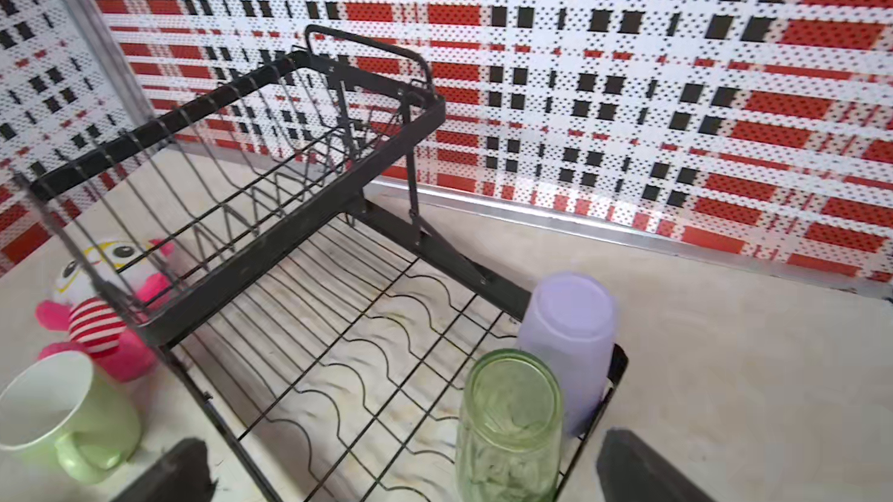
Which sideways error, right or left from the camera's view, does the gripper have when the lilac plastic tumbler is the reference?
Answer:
left
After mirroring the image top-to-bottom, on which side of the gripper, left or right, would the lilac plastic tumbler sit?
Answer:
right
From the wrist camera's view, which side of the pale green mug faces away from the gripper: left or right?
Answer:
left
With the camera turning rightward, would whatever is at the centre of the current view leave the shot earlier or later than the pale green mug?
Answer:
later
